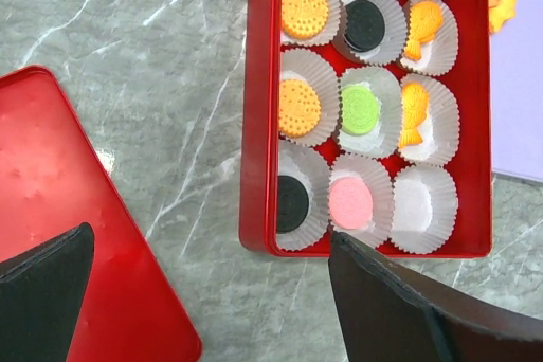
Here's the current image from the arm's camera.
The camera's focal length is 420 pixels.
(1) Estimate the straight-line distance from the gripper tips to the orange swirl cookie at (304, 1). Report lengths in centimeters. Round it. Reply in plain English.
Solution: 28 cm, roughly.
(2) How far forward is the green cookie at (360, 106), measured from the fingertips along where the gripper points? Report lengths in centimeters. Round it. Reply in plain English.
Solution: Around 21 cm to go.
(3) From the wrist camera view, is the green cookie at (360, 106) on the gripper's left side? Answer yes or no.
Solution: No
